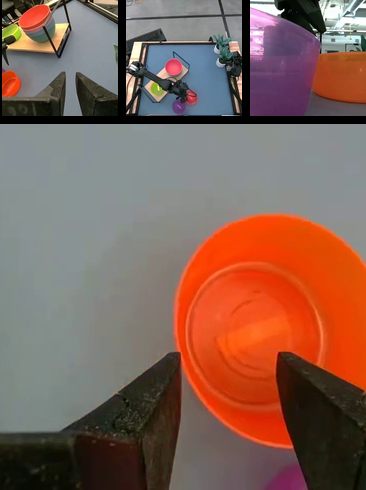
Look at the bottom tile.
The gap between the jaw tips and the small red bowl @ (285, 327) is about nine centimetres.
